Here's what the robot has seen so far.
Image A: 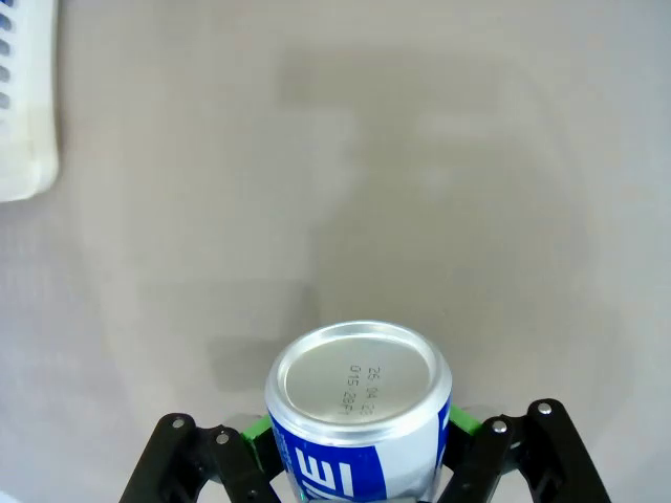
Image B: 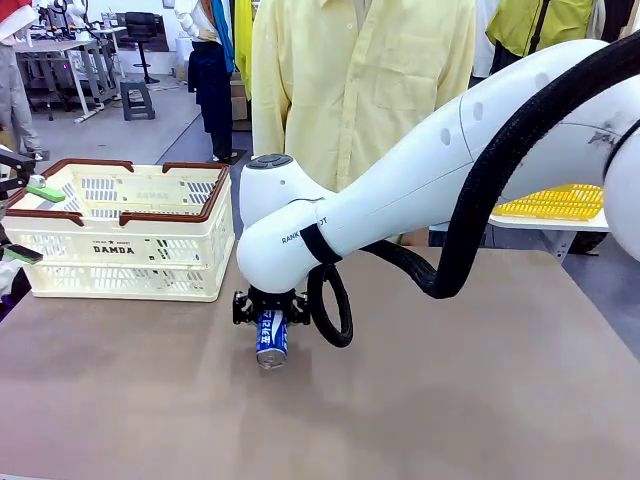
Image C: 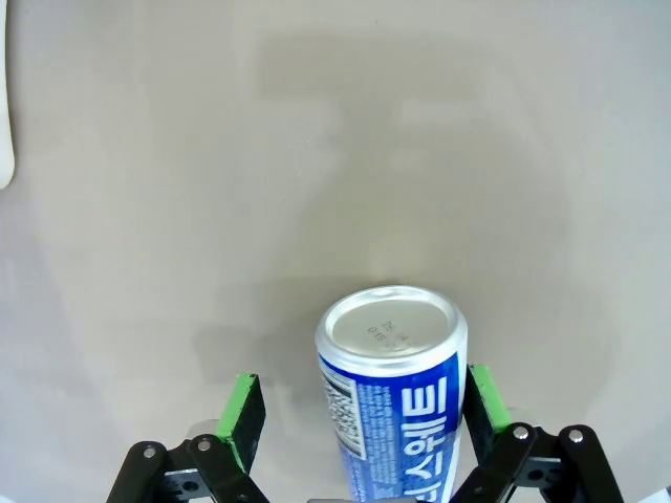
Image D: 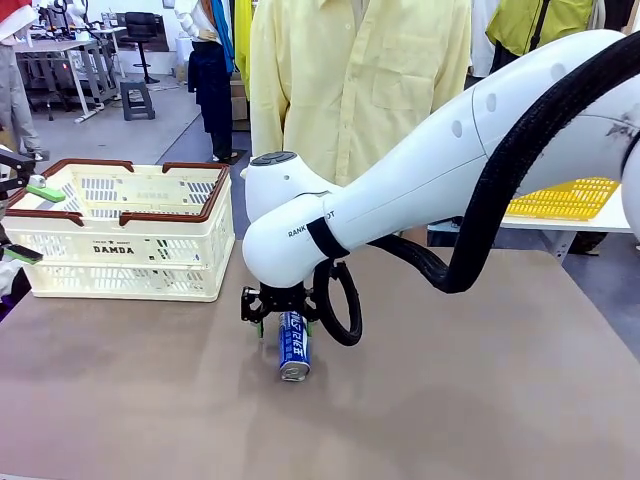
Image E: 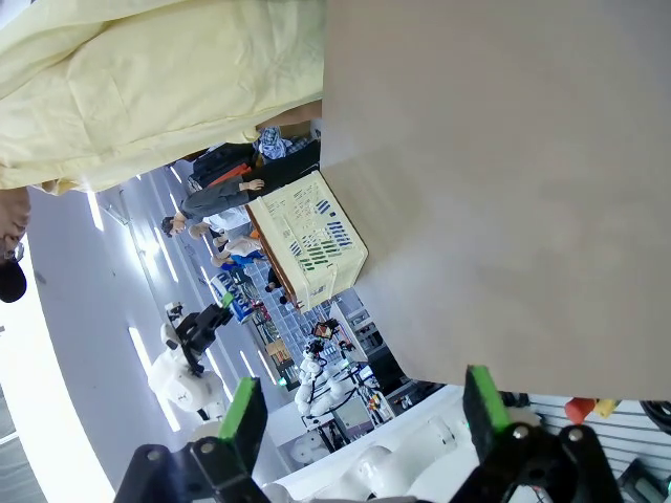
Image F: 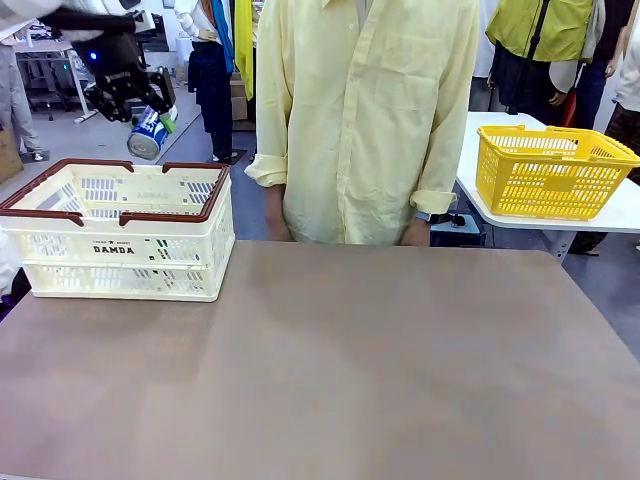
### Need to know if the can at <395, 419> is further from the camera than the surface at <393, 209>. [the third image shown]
no

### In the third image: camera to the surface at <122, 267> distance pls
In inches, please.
6.2

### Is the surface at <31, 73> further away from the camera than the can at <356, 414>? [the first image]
yes

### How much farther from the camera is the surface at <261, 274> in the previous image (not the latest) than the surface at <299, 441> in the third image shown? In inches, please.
271.6

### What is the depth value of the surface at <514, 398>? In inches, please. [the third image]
7.2

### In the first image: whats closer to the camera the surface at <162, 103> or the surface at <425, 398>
surface at <425, 398>

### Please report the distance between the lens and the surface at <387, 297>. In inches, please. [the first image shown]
6.2

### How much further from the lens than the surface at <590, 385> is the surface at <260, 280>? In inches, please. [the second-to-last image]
264.8

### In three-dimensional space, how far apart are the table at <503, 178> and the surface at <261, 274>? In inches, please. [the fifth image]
273.0

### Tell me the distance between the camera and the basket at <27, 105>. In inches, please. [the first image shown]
4.7

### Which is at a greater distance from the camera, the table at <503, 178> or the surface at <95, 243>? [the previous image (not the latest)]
surface at <95, 243>

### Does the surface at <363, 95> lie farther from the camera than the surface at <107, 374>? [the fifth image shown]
no

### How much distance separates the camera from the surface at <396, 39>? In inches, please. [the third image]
4.8

